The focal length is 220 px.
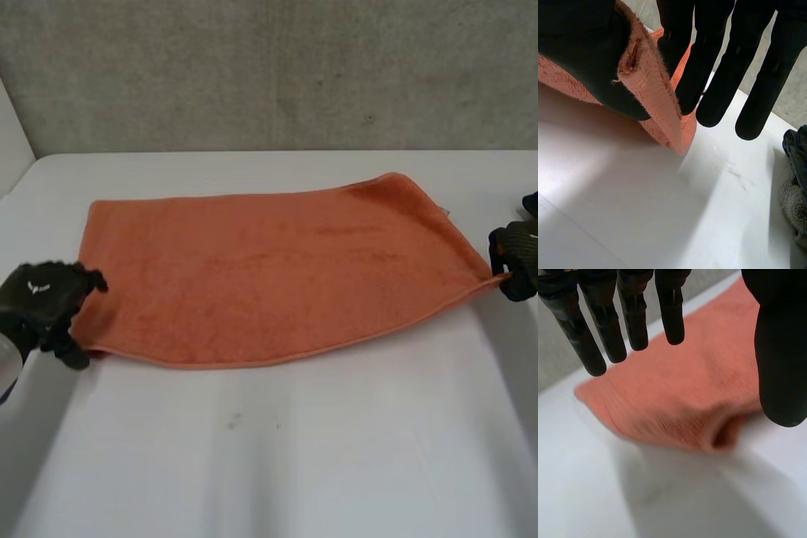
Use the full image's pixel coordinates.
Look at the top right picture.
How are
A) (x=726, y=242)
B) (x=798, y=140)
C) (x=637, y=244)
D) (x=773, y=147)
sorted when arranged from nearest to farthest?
(x=637, y=244)
(x=726, y=242)
(x=798, y=140)
(x=773, y=147)

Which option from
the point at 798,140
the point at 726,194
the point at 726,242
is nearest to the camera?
the point at 726,242

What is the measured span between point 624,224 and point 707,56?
12.0 centimetres

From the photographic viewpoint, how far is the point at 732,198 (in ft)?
0.72

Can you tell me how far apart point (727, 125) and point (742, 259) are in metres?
0.22

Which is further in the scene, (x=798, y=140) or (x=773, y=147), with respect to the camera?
(x=773, y=147)

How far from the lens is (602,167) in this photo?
6.92 inches

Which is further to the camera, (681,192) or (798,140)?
(798,140)

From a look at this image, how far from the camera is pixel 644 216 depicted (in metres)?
0.16

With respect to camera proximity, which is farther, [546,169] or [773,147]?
[773,147]

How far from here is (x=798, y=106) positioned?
1.805 ft

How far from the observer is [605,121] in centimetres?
22.0

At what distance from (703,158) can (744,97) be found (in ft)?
1.15

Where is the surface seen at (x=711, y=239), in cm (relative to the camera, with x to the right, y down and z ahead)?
(3.1, 8.2, 17.2)

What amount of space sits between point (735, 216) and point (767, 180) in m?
0.10

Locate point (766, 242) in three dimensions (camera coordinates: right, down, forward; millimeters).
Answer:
(85, 98, 197)

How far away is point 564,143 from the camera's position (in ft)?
0.58

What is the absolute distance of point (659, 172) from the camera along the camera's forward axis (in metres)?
0.20

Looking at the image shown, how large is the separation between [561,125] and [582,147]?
2.9 centimetres

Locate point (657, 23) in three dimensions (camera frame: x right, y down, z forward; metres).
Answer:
(-0.043, -0.314, 0.619)

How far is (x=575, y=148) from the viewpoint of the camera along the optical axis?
178 millimetres

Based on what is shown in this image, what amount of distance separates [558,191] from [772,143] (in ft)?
1.17

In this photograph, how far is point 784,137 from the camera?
1.099 ft
